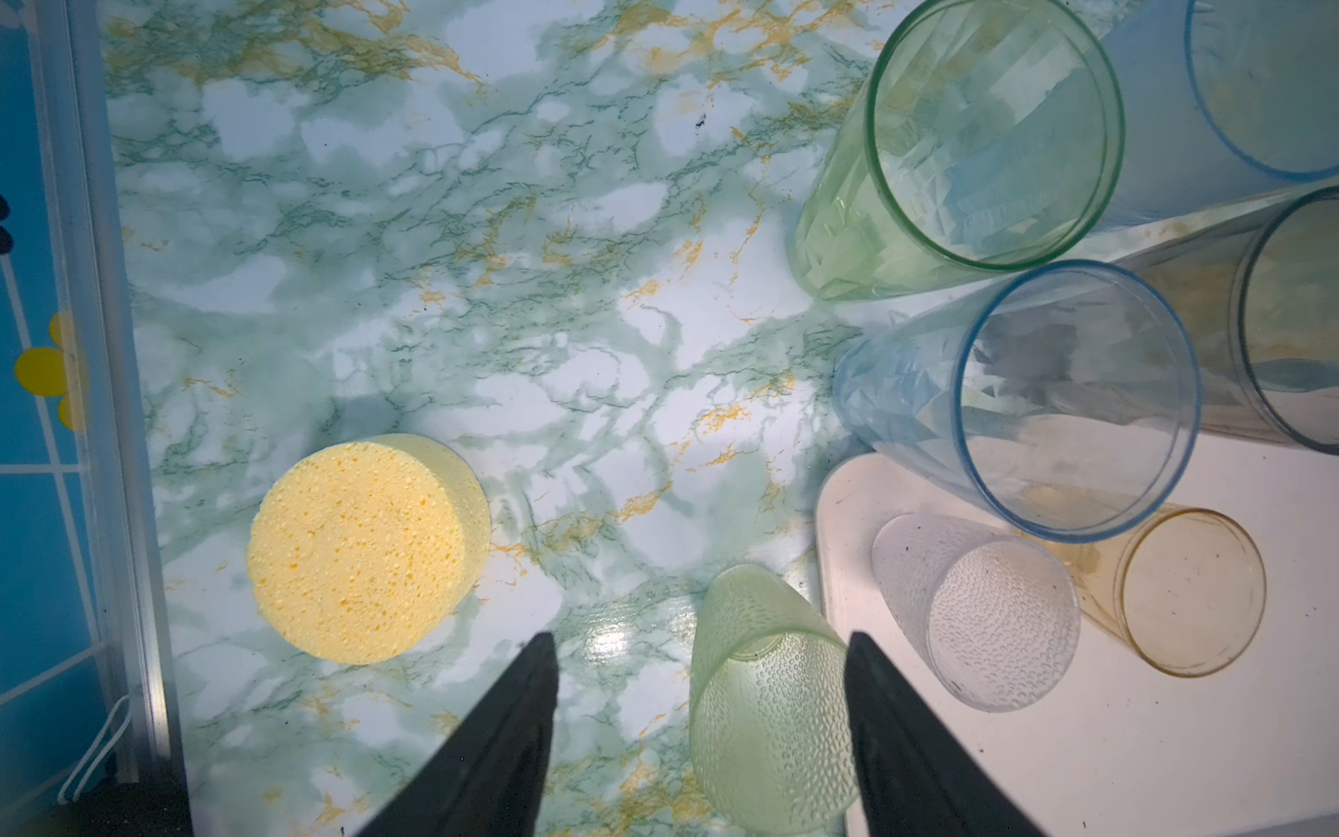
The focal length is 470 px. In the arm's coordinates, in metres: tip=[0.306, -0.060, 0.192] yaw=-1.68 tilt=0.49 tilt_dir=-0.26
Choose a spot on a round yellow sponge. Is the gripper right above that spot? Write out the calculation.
Round yellow sponge: at (369, 530)
Going straight down, the gripper lands at: (667, 487)
Offset right in the image ~ -0.148 m
Offset up in the image ~ -0.012 m
Image right, in the arm's axes = (cos(yaw), sin(yaw)) = (cos(-1.68), sin(-1.68)) = (-0.109, -0.994)
Image up, in the arm's axes = (-sin(yaw), cos(yaw)) = (0.994, -0.109)
Move = offset right * image right + offset up * image up = -0.148 * (-0.109, -0.994) + (-0.012) * (0.994, -0.109) = (0.004, 0.148) m
Target = tip + move = (0.306, -0.060) + (0.004, 0.148) = (0.310, 0.088) m
Distance to move = sqrt(0.004**2 + 0.148**2) = 0.148 m
Lined up (within 0.02 m)? 0.148 >= 0.02, so no
